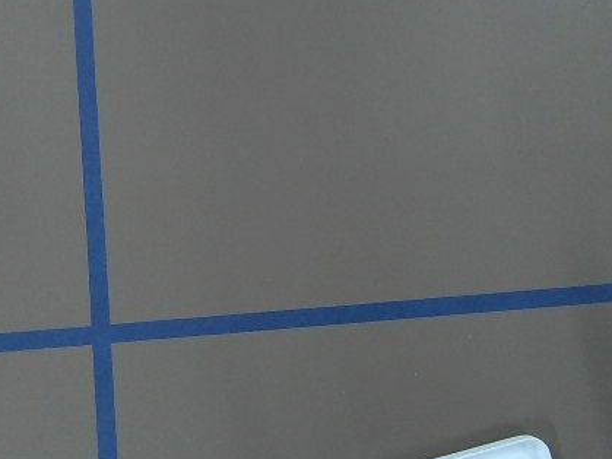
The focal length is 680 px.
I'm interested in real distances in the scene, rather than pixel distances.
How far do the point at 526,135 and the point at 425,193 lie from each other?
0.066 meters

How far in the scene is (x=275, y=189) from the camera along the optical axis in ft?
1.222

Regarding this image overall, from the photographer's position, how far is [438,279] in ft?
1.224

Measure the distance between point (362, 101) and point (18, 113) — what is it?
19.1cm

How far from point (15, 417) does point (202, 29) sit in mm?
233

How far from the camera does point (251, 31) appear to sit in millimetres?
378

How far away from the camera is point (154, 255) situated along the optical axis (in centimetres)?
36.7

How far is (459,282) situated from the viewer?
0.373 m

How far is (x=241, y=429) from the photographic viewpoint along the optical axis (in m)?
0.363

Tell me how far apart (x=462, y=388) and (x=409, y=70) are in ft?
0.577

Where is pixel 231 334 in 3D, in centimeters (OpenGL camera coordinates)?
(-4.0, -5.6, -36.6)

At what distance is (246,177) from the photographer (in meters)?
0.372

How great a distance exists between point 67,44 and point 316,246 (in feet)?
0.584

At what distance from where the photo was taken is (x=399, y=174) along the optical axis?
0.376 meters

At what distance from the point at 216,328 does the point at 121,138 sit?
0.382 feet

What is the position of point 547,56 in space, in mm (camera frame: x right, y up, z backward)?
(136, 98, -384)

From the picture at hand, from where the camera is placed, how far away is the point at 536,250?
37.6 centimetres

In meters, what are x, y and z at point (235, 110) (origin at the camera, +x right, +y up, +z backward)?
(-0.039, 0.066, -0.374)
